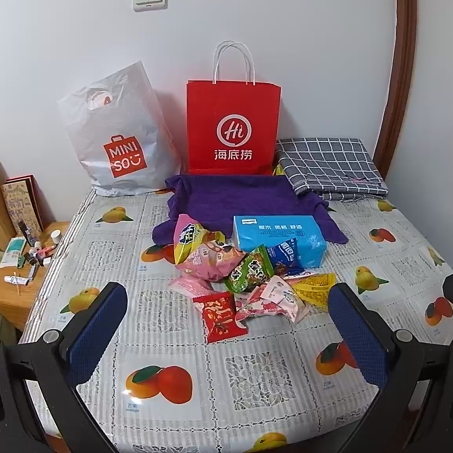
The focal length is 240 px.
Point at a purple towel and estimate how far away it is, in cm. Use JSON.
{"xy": [211, 199], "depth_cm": 58.0}
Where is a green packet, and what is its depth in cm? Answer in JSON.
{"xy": [255, 269], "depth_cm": 35.6}
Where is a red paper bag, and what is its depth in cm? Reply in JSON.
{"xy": [231, 117], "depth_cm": 54.0}
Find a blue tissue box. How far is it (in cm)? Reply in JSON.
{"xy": [252, 230], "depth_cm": 40.1}
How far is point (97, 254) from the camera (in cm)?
41.0
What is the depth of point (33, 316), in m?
0.28
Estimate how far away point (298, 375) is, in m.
0.25
